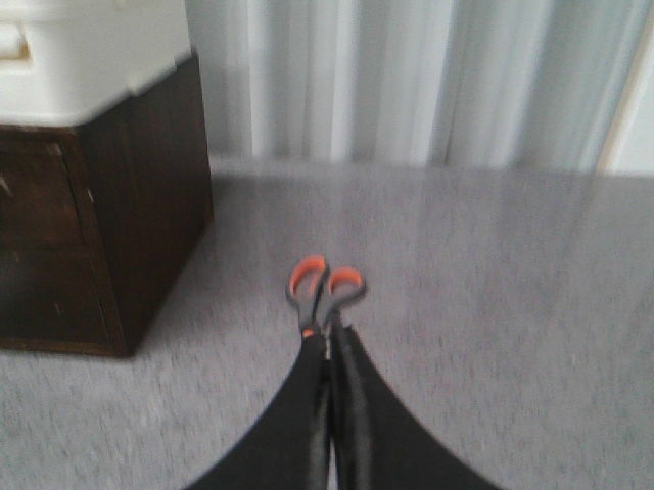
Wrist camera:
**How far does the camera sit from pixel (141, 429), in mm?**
approximately 371 millimeters

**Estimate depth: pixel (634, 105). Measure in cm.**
approximately 73.4 centimeters

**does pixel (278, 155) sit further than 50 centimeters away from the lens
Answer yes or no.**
yes

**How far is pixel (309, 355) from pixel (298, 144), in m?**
approximately 0.723 meters

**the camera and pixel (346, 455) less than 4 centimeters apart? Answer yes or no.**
no

